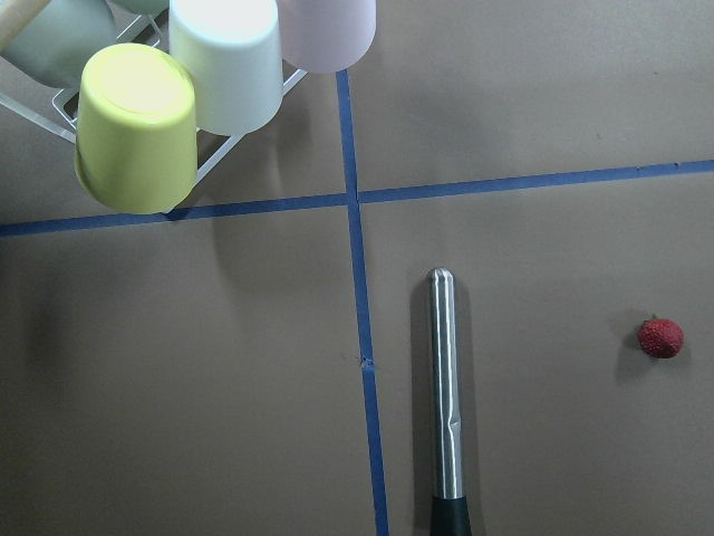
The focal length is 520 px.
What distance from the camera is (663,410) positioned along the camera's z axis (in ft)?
1.337

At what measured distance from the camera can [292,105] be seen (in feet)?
1.407

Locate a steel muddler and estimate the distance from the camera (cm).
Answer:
[443,380], 39.4 cm

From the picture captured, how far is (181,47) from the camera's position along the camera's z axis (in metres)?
0.285

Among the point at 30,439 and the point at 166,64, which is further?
the point at 30,439

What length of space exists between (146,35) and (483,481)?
45.4 centimetres

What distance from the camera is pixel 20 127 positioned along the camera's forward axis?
1.416ft

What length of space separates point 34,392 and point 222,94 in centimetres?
29.3

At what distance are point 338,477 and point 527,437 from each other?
15.2cm

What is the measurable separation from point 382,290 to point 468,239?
81 millimetres

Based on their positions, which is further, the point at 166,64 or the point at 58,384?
the point at 58,384

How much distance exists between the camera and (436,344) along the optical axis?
1.308ft

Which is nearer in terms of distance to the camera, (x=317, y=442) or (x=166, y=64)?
(x=166, y=64)

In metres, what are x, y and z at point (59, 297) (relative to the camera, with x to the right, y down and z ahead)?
(-0.242, 0.022, 0.421)

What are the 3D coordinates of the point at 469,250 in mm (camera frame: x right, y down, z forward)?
(90, -16, 418)

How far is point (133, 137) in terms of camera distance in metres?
0.277

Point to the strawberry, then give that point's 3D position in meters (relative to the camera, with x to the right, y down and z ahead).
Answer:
(659, 336), at (0.224, 0.049, 0.384)

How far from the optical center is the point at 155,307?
16.52 inches

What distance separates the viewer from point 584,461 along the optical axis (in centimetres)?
40.6
